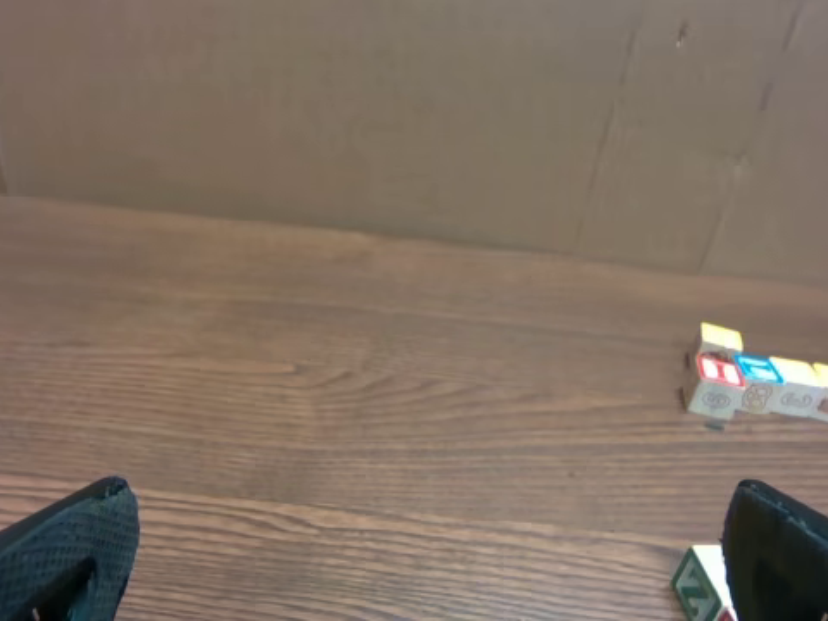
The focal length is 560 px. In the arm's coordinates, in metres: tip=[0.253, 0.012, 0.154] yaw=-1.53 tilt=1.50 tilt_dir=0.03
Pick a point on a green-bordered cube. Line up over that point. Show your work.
Green-bordered cube: pixel (699, 583)
Spot straight below the gripper: below the picture
Offset right in the picture ≈ 0.150 m
Offset up in the picture ≈ 0.098 m
Picture right, in the arm's axes = (cos(yaw), sin(yaw)) = (cos(-1.53), sin(-1.53)) = (0.041, -0.999)
Picture up, in the arm's axes = (-sin(yaw), cos(yaw)) = (0.999, 0.041)
Move = offset right × picture right + offset up × picture up = 0.150 × (0.041, -0.999) + 0.098 × (0.999, 0.041) = (0.104, -0.146) m
New position = tip + move = (0.253, 0.012) + (0.104, -0.146) = (0.357, -0.134) m
Distance to move = √(0.104² + (-0.146)²) = 0.179 m
Lined up to begin with (within 0.02 m)? 0.179 ≥ 0.02, so no
